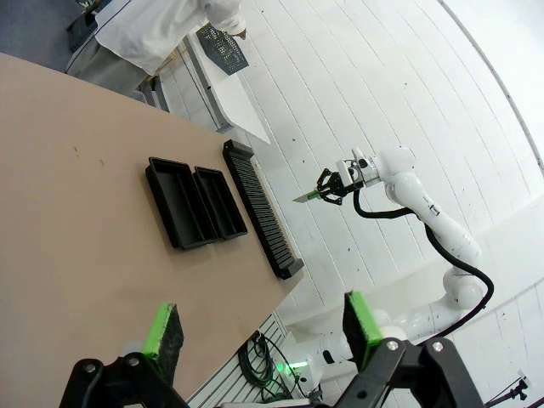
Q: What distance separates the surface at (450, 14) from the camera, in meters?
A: Its depth is about 1.773 m.
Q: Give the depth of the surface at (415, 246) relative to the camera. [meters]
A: About 1.900 m.
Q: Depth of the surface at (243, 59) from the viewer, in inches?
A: Its depth is about 63.4 in.
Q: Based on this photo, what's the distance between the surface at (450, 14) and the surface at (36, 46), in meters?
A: Looks like 3.051 m.
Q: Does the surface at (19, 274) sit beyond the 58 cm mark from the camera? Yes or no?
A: No
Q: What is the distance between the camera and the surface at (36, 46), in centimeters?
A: I'd estimate 142.1 cm.
